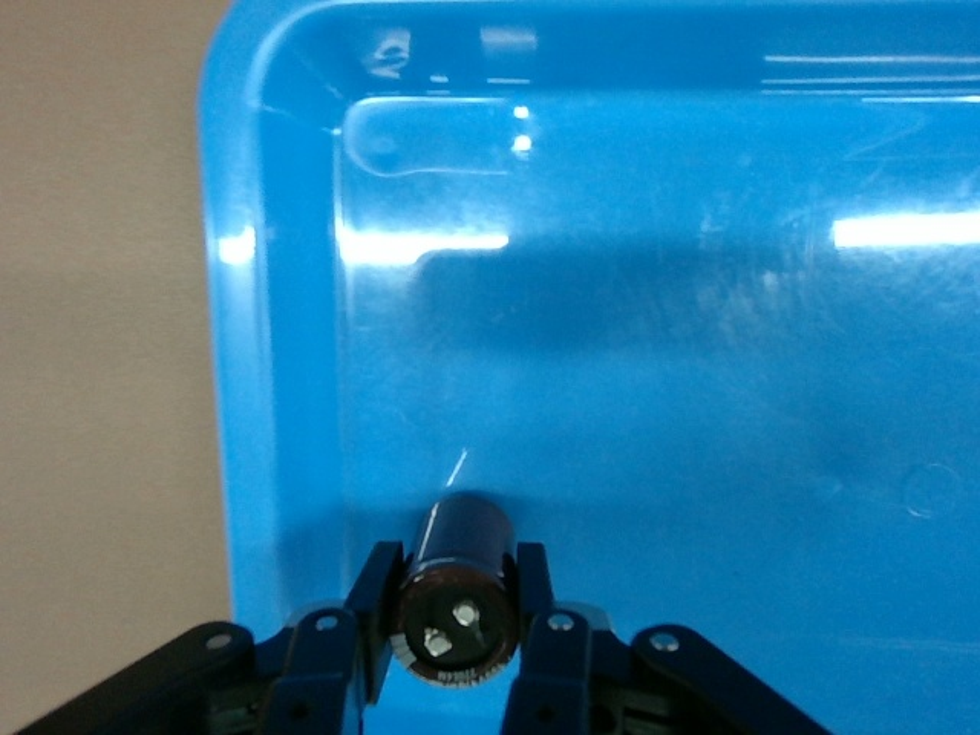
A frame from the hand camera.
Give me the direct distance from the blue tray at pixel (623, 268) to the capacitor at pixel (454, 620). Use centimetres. 10.2 centimetres
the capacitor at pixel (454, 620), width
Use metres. 0.026 metres
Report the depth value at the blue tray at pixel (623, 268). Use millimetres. 166 millimetres
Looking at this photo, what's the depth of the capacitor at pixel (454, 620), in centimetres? 13.3 centimetres
